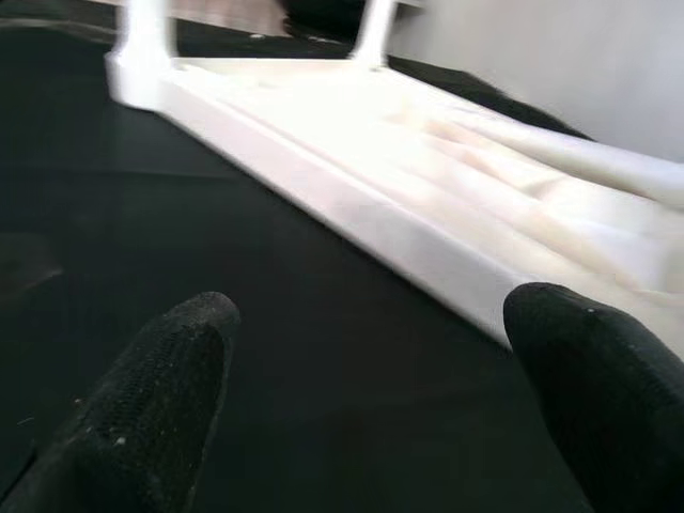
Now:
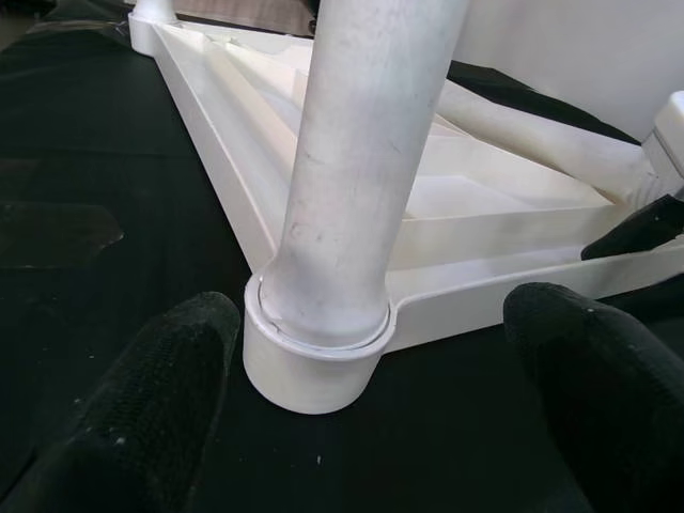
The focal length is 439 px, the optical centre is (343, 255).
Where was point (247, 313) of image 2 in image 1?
hidden
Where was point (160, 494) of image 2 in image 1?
on the gripper
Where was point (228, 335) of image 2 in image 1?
on the gripper
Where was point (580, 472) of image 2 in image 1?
on the gripper
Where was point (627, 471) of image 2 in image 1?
on the gripper
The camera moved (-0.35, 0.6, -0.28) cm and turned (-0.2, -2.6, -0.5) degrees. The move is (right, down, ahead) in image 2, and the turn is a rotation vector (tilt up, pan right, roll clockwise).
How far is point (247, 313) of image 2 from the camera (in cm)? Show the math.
Same point in image 1: hidden, so can't triangulate
Estimated depth ≈ 15.1 cm
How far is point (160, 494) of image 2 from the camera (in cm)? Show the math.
Same point in image 1: it moves with the camera, so can't triangulate
Estimated depth ≈ 6.2 cm
